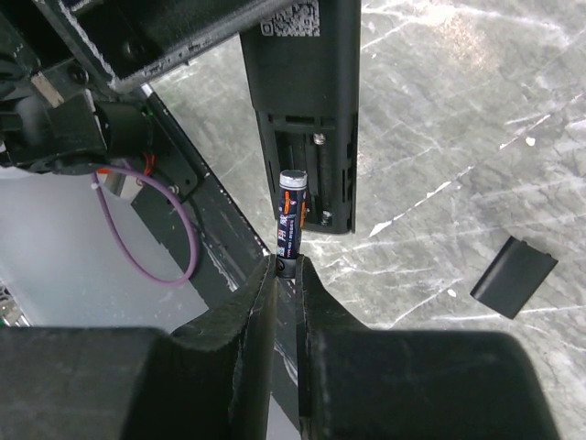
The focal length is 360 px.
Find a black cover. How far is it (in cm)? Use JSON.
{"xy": [519, 268], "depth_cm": 29.4}
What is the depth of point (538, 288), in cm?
29.7
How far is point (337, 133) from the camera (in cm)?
12.9
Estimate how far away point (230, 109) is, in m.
0.376
